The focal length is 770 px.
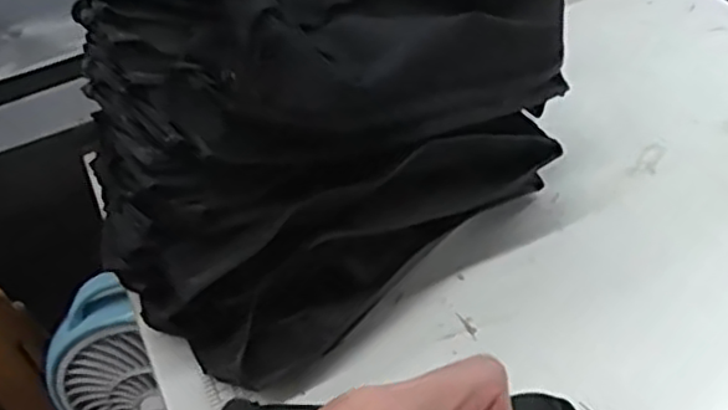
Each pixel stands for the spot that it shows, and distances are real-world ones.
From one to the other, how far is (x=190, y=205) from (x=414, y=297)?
0.141 m

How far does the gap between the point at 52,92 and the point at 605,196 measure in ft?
1.703

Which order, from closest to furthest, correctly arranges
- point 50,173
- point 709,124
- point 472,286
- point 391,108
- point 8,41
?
point 391,108
point 472,286
point 709,124
point 50,173
point 8,41

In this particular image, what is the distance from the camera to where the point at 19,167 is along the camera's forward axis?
1.946 ft

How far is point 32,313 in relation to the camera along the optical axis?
0.947m

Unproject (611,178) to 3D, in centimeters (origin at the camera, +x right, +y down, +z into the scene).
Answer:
(16.4, -1.8, 50.8)

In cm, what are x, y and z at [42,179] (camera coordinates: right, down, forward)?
(-25.5, -2.1, 61.7)

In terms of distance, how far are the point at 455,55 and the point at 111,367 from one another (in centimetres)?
43.1

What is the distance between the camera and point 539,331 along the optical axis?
43.4 cm

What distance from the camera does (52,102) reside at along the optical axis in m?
0.733

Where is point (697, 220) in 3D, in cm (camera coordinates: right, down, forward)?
(20.9, 1.0, 48.3)

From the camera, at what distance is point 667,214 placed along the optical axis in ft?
1.600

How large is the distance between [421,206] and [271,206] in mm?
87

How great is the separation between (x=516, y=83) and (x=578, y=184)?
0.093m

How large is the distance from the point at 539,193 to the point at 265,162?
0.620 ft

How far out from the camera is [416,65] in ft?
1.365

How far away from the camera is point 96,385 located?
2.262ft

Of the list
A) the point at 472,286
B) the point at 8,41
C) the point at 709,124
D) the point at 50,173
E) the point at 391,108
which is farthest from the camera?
the point at 8,41

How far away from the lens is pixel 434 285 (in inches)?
18.41

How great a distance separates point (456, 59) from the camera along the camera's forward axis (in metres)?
0.428

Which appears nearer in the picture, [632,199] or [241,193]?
[241,193]

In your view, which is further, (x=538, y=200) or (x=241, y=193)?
(x=538, y=200)

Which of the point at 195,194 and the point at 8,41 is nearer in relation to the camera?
the point at 195,194
